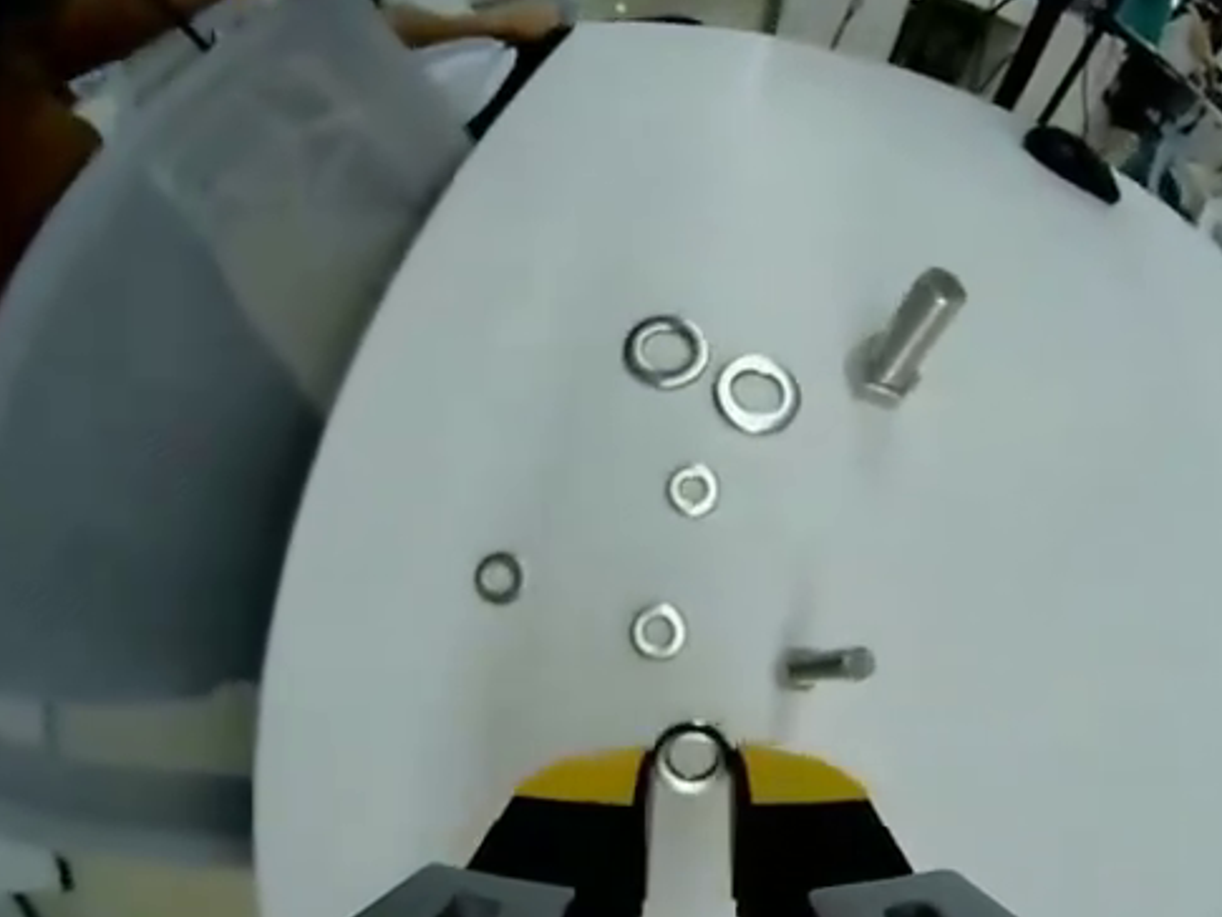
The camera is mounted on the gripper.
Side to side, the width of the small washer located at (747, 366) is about 0.034 m.
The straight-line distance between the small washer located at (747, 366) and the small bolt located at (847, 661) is 0.134 m.
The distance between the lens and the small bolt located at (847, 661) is 0.124 m.
